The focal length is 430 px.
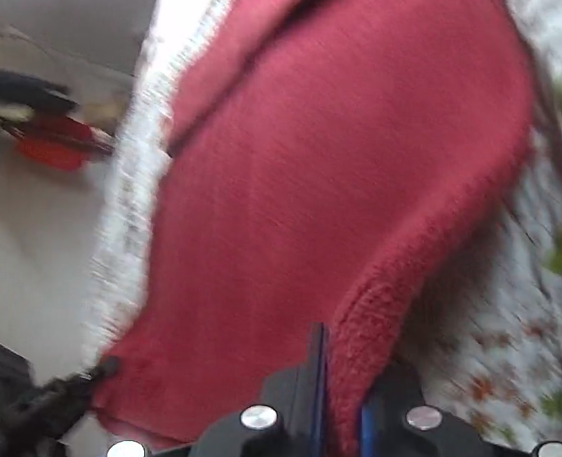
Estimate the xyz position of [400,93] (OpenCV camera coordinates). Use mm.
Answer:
(60, -71, 207)

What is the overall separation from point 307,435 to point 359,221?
14.1 cm

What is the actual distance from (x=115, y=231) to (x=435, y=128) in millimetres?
746

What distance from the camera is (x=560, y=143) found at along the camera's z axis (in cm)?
13.6

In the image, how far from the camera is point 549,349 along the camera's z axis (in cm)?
12.7

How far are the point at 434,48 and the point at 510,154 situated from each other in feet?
0.278

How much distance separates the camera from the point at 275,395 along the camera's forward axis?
0.317ft

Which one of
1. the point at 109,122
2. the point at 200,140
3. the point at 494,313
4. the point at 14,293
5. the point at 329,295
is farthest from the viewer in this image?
the point at 109,122

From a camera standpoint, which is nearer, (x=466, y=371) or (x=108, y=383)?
(x=466, y=371)

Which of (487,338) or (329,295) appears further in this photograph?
(329,295)

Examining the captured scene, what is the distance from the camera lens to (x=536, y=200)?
0.469 ft

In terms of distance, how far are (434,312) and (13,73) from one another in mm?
2385

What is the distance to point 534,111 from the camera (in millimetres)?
145

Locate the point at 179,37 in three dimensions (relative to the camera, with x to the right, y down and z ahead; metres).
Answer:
(-0.241, -0.429, 0.883)

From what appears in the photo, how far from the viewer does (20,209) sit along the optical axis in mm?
2134

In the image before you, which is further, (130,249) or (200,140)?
(130,249)

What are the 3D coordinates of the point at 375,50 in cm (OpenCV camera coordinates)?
(5.3, -10.6, 23.1)

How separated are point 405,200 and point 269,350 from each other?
0.128 metres

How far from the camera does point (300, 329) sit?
23.6cm

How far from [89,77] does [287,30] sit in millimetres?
2746

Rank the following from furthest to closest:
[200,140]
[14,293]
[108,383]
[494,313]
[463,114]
1. [14,293]
2. [200,140]
3. [108,383]
4. [463,114]
5. [494,313]

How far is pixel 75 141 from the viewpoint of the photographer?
2.210m

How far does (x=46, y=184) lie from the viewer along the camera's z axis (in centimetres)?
227.0
